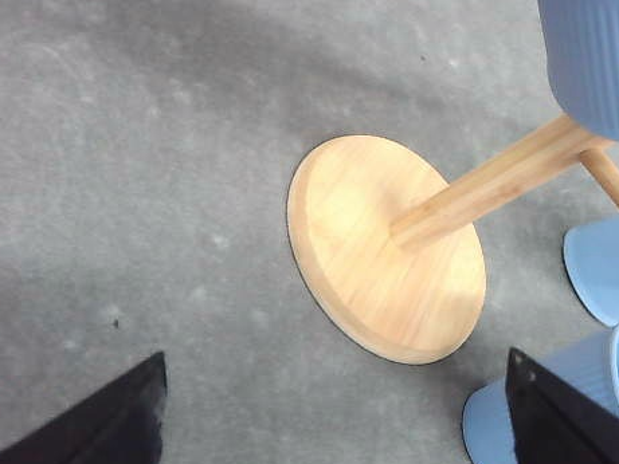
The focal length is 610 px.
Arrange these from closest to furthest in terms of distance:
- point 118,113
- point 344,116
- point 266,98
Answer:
point 118,113
point 266,98
point 344,116

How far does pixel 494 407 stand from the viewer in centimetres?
34.2

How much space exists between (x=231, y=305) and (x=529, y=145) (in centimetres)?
16.8

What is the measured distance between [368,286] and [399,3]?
0.954 feet

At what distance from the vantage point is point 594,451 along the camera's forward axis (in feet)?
0.29

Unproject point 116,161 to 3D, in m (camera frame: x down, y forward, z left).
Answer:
(-0.035, 0.309, 0.096)

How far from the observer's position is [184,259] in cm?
30.7

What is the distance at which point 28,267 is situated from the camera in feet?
0.87

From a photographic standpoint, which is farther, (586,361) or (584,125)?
(586,361)

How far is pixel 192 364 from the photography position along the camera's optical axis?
287 millimetres

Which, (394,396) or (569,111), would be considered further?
(394,396)

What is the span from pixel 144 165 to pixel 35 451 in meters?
0.24

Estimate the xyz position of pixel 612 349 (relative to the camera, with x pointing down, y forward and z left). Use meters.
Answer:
(0.055, 0.282, -0.142)

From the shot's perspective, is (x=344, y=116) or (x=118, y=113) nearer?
(x=118, y=113)

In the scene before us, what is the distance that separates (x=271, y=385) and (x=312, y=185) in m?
0.12

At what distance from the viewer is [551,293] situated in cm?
46.7

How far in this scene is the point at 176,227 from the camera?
0.31 metres

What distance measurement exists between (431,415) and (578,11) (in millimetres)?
240

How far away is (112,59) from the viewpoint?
333 millimetres

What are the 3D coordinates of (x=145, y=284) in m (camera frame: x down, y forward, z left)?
(0.025, 0.290, 0.076)

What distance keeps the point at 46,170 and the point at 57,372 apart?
0.09 meters

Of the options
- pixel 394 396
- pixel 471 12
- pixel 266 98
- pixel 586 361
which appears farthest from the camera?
pixel 471 12

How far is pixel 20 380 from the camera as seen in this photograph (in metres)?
0.25
